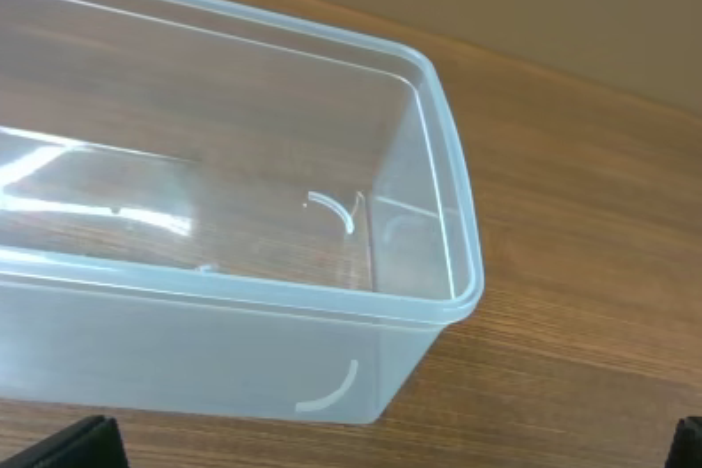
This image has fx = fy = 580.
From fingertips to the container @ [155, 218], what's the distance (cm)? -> 25.3 cm.
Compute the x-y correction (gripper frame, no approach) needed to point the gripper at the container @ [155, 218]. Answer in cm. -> Left by 13.2 cm and down by 5.2 cm.
